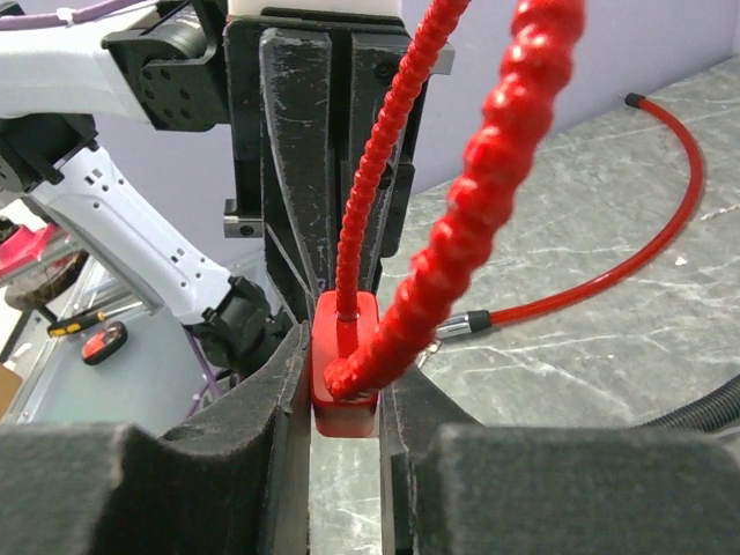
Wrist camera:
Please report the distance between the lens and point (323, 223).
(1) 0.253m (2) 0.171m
2
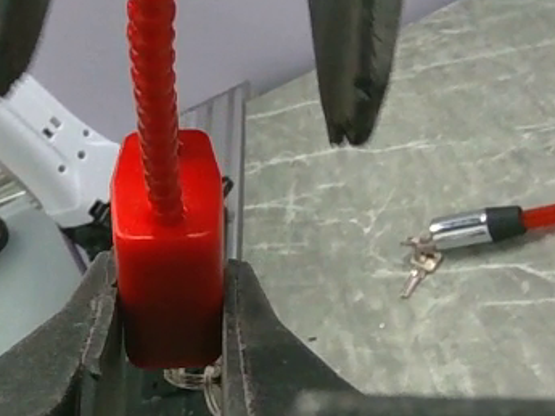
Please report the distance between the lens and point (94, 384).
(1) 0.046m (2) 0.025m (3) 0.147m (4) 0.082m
4
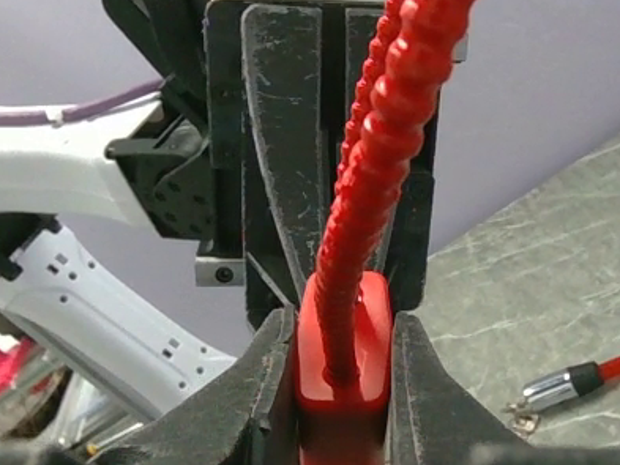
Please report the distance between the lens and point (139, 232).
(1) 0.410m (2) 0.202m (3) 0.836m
3
